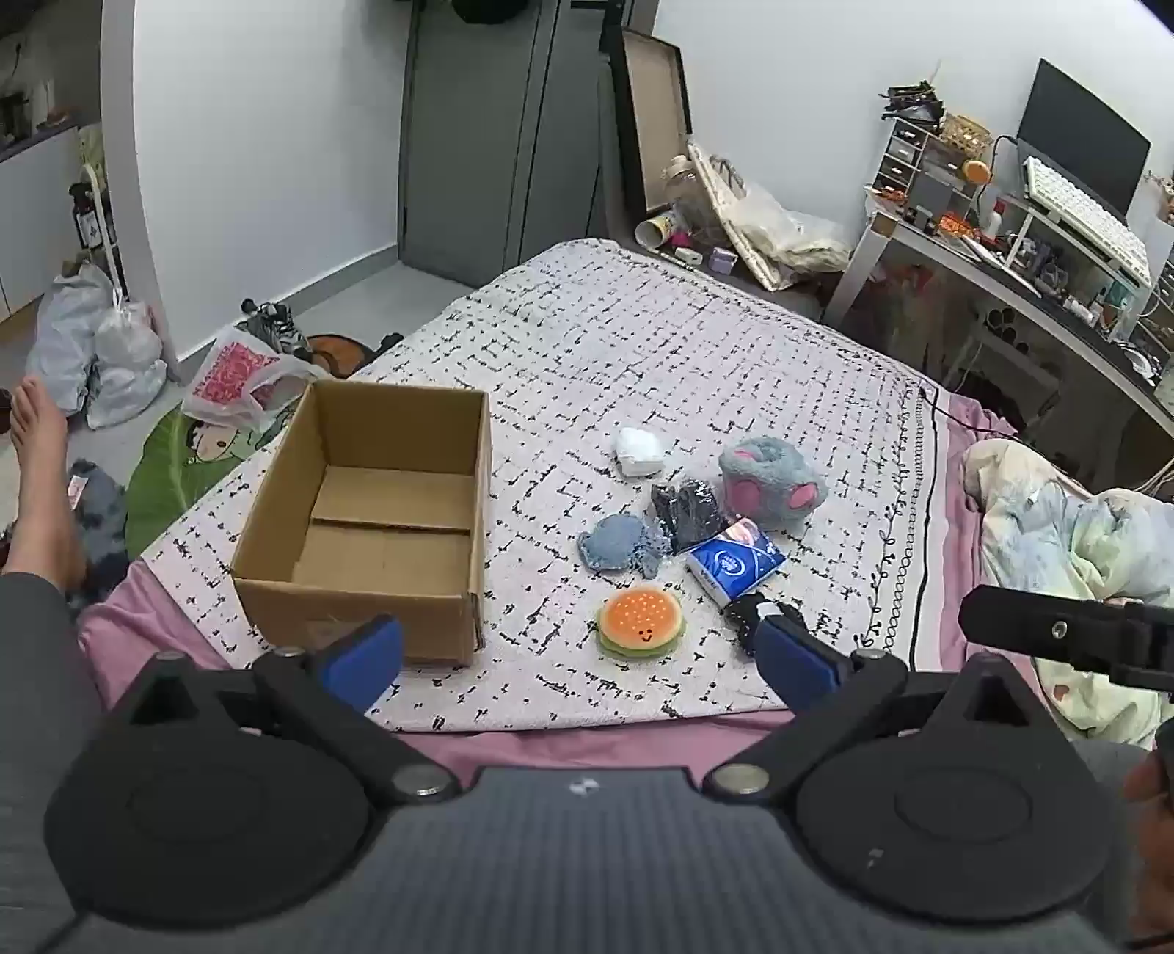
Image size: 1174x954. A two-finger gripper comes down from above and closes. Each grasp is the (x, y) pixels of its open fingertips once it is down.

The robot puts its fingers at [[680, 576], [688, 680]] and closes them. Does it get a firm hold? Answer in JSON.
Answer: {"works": false, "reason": "slips"}

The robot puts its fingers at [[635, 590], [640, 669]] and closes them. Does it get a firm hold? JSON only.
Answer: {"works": true}

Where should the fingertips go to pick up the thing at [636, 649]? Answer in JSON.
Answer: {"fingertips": [[636, 577], [657, 683]]}

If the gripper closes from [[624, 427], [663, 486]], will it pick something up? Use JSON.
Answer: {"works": true}

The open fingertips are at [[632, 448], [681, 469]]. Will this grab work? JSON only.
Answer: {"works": false, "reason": "finger_hits_object"}

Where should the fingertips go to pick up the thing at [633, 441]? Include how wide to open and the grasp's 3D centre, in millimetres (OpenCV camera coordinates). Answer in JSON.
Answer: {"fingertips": [[605, 447], [674, 465]], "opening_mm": 67, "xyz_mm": [55, -31, 514]}

